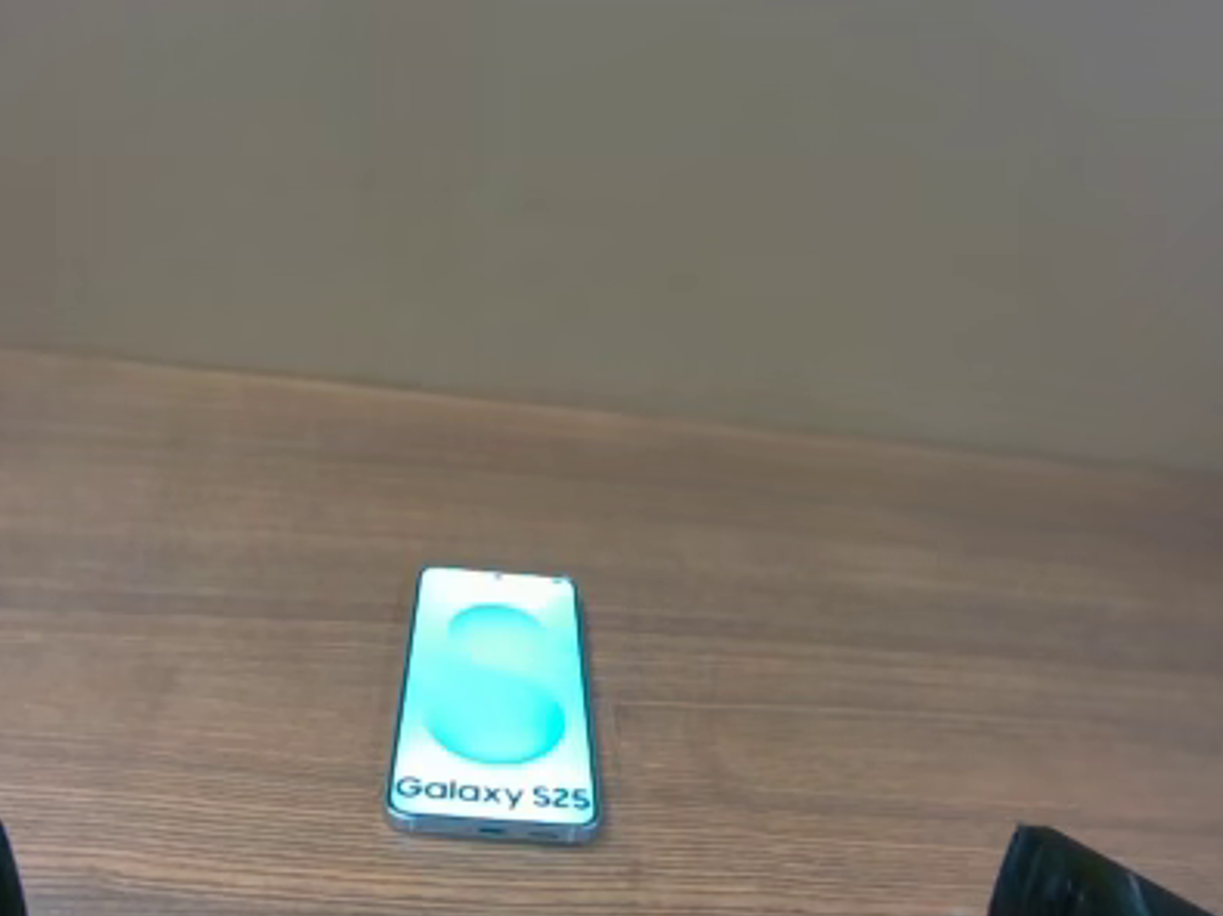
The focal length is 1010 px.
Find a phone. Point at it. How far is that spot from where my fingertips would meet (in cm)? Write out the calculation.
Where the fingertips would meet: pixel (513, 874), depth ≈ 9.5 cm
Phone: pixel (498, 737), depth ≈ 35.1 cm
Ahead = object depth - fingertip depth = 35.1 - 9.5 = 25.6 cm
Right of the fingertips ≈ -0.8 cm
Down from the fingertips ≈ 4.2 cm
Straight-line distance = sqrt(ahead^2 + right^2 + down^2) = sqrt(25.6^2 + (-0.8)^2 + 4.2^2) = 26.0 cm
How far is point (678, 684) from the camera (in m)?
0.399
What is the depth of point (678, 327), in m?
0.607
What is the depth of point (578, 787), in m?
0.334
